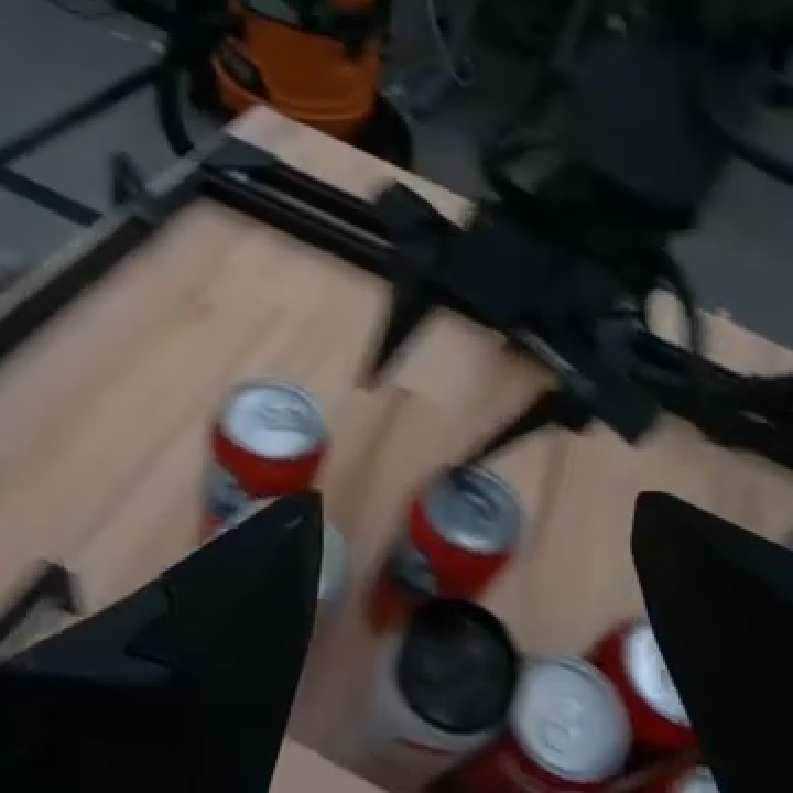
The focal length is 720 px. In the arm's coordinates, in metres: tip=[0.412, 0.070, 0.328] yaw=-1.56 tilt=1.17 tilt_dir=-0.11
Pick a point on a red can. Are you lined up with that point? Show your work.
Red can: pixel (454, 542)
Spot straight below the gripper: below the image
Gap right in the image ~ 0.063 m
Gap up in the image ~ 0.143 m
Image right, in the arm's axes = (cos(yaw), sin(yaw)) = (cos(-1.56), sin(-1.56)) = (0.011, -1.000)
Image up, in the arm's axes = (-sin(yaw), cos(yaw)) = (1.000, 0.011)
Move = gap right * image right + gap up * image up = 0.063 * (0.011, -1.000) + 0.143 * (1.000, 0.011) = (0.144, -0.061) m
Target = tip + move = (0.412, 0.070) + (0.144, -0.061) = (0.556, 0.009) m
Length of the move = sqrt(0.144**2 + (-0.061)**2) = 0.156 m
Lined up (within 0.02 m)? 0.156 >= 0.02, so no
